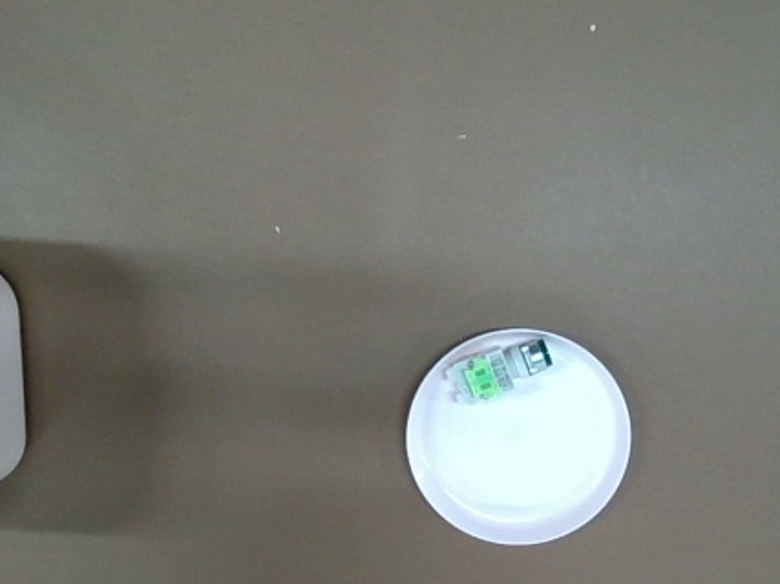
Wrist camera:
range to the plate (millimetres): 605
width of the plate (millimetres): 187
